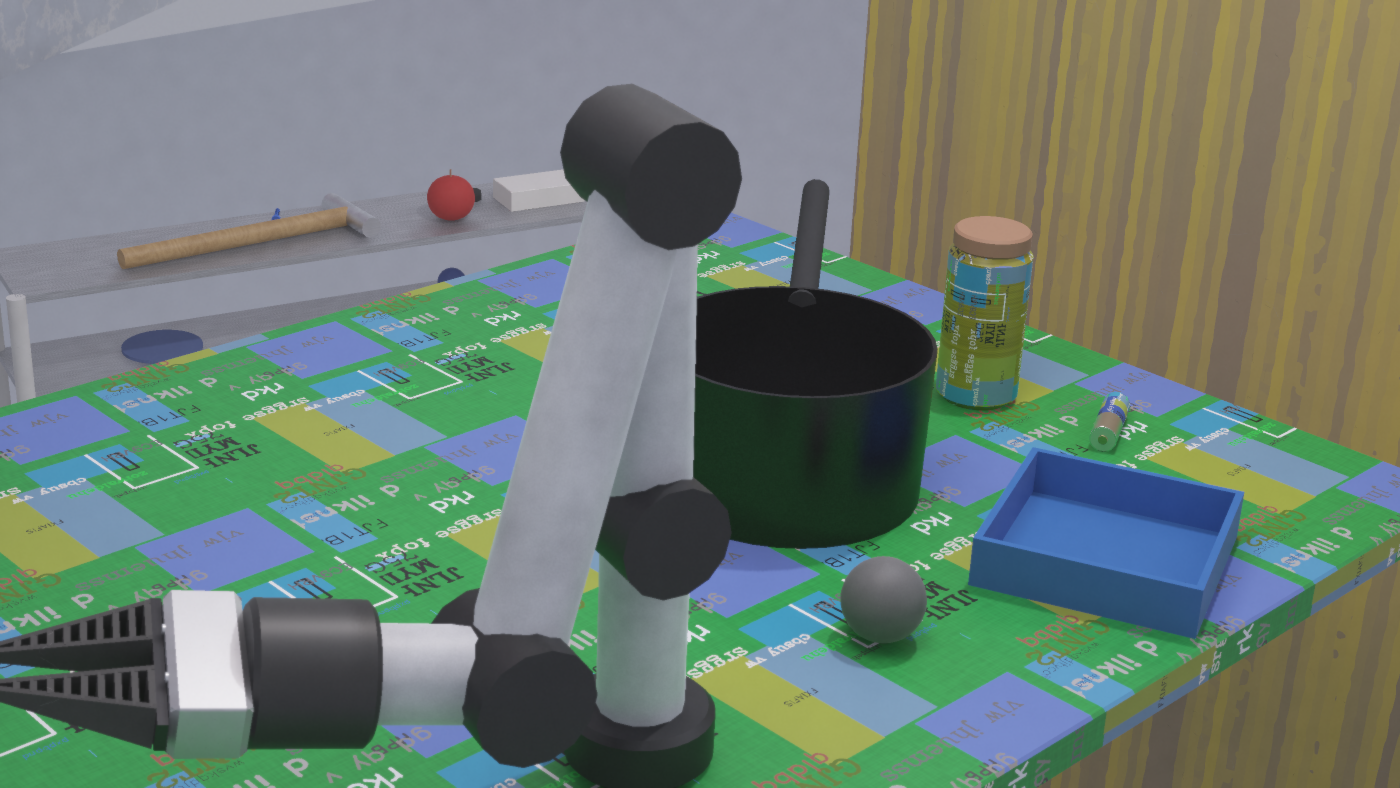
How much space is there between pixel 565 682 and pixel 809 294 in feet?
1.918

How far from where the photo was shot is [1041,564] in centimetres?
134.3

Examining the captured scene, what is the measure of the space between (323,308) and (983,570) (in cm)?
156.0

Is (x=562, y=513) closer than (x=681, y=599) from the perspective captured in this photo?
Yes

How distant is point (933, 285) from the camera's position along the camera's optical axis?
2165mm

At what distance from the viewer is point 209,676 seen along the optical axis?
0.962 metres

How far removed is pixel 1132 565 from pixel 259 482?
24.15 inches

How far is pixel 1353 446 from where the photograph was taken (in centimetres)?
184.9

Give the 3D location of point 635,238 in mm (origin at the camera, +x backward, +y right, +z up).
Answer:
(-1006, -32, 76)

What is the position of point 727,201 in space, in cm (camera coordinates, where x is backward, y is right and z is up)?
(-101.8, 1.4, 9.5)

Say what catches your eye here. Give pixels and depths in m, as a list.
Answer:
- jar (984, 312): 1.584 m
- tray (1111, 534): 1.438 m

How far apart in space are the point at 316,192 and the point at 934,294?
3143 mm

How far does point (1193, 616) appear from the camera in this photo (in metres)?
1.314

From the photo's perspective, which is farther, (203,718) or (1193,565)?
(1193,565)

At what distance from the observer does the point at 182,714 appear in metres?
0.942

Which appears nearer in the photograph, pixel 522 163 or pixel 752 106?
pixel 522 163

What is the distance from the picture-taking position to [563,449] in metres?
1.009

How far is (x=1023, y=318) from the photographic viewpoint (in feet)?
5.259
